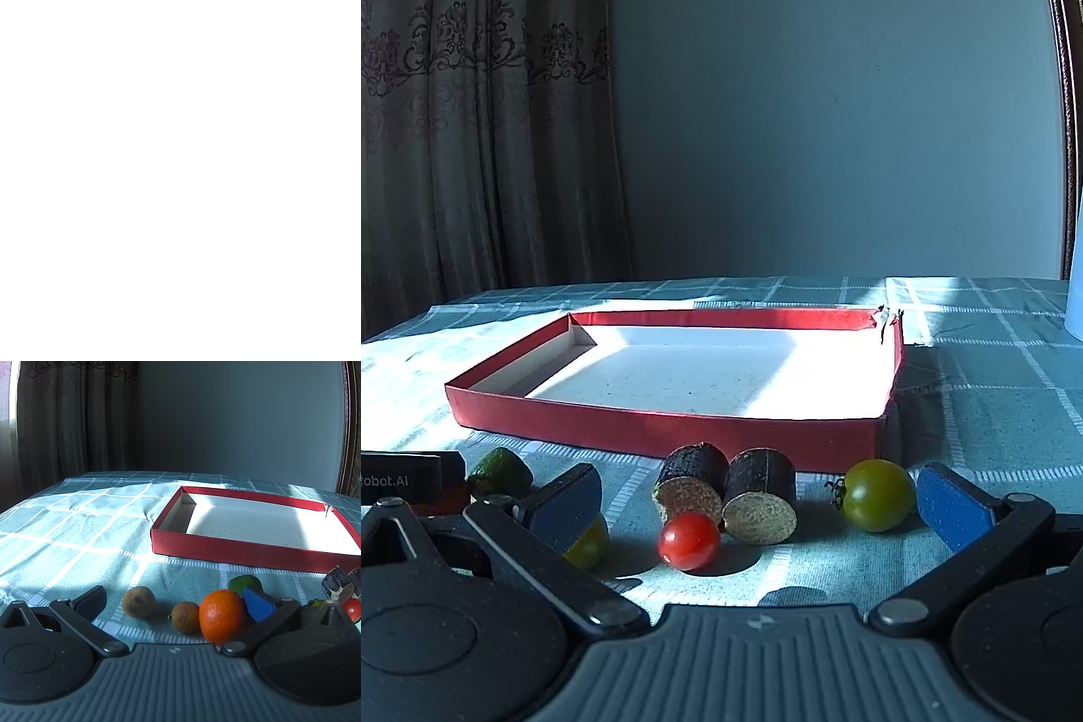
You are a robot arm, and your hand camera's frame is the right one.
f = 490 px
Prompt: is the red cherry tomato seen at column 690, row 540 thinner than 50mm across
Answer yes or no.
Response: Yes

Prompt: Can you tell how far the green tomato seen at column 878, row 493 is from the camera, in millimeters? Number only.
Response: 206

